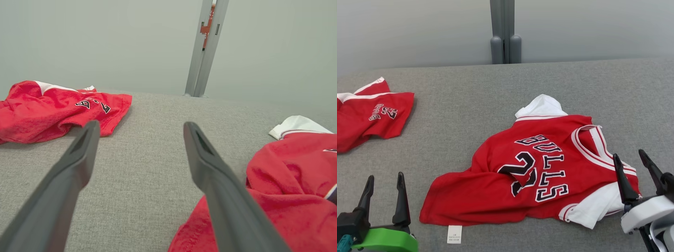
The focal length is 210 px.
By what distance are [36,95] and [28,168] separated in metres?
0.165

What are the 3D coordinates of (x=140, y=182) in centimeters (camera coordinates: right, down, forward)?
(-3.3, 6.8, 24.3)

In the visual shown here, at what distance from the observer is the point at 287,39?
0.735 meters

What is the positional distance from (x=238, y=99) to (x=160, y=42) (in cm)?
37.7

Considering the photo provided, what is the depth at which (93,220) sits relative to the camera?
198mm

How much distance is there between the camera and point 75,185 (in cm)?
7.2

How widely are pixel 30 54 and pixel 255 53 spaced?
0.807 metres

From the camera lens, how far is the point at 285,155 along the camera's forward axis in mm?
263

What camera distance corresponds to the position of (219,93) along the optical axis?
0.822 metres

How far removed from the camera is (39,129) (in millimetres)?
253

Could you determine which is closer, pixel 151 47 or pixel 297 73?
pixel 151 47

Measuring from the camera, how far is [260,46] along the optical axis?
2.425ft

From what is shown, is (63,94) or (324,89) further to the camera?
(324,89)

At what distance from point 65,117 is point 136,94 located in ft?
0.674

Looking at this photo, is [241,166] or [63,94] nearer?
[241,166]

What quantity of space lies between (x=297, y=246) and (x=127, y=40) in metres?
0.681

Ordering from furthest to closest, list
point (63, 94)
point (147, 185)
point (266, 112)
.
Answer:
point (266, 112) > point (63, 94) > point (147, 185)

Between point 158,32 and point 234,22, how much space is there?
0.816 feet

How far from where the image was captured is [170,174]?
10.28 inches

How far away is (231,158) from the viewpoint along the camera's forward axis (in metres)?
0.304

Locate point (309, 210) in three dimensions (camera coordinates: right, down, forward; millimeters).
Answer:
(119, 72, 194)

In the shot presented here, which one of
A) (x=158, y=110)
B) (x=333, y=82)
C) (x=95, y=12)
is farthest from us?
(x=333, y=82)

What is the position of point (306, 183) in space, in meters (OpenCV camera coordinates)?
(0.129, 0.054, 0.214)
